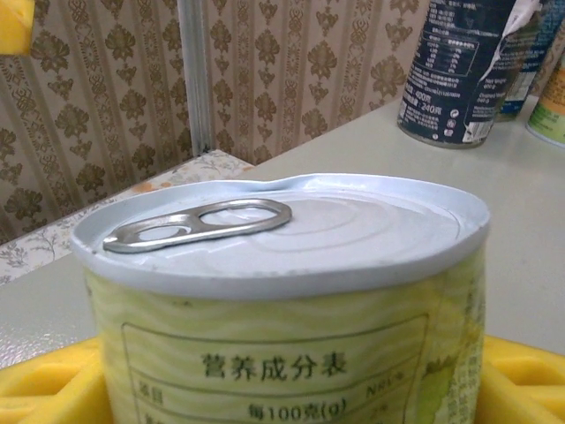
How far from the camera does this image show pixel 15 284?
0.444 feet

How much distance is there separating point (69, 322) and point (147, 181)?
75.9 centimetres

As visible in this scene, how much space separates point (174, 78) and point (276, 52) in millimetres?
290

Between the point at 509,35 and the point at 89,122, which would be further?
the point at 89,122

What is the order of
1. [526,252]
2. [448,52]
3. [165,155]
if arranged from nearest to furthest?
[526,252]
[448,52]
[165,155]

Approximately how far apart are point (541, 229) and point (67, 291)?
0.235 metres

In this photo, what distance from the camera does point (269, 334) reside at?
46 mm

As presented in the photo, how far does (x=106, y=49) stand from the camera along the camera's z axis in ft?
2.323

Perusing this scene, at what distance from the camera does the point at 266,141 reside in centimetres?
88.1

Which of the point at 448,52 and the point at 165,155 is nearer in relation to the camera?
the point at 448,52

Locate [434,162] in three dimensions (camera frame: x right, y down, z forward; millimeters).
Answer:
(106, -35, 244)

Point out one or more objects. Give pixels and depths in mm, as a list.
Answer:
- blue can [455,71]: 233 mm

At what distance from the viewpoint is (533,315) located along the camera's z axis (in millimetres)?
141

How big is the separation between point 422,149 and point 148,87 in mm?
750

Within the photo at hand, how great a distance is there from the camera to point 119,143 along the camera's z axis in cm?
82.2

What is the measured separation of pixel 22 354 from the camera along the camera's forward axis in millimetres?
112

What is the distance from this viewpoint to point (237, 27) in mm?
773

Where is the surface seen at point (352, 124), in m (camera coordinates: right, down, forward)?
(0.056, -0.072, 0.287)
